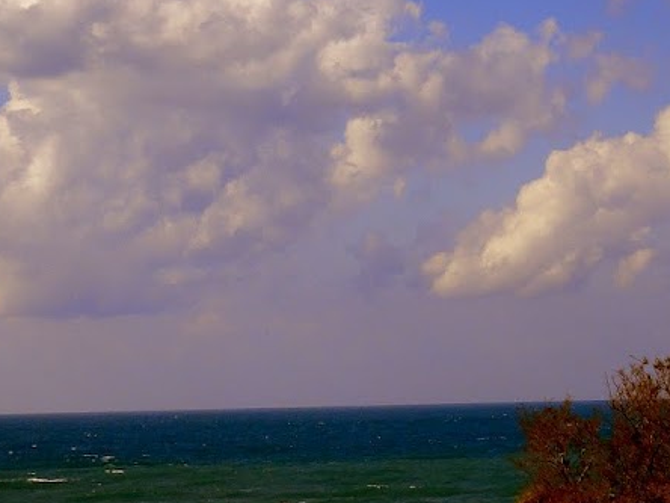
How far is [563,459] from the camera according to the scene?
93.4 feet

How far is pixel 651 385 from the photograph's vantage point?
1102 inches

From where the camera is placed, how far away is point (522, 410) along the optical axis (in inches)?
1241

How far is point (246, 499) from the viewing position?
68886 millimetres

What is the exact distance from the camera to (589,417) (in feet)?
95.7

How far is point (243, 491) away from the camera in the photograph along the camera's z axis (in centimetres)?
7342

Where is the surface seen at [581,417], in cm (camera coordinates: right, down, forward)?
(507, 342, 2880)

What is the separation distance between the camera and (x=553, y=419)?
2858 centimetres

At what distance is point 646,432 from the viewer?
90.8 feet

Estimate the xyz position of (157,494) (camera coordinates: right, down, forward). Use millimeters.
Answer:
(-9274, 12706, 72425)

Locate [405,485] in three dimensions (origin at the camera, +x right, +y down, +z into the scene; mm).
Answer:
(3715, 12410, 73796)

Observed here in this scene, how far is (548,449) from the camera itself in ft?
94.0
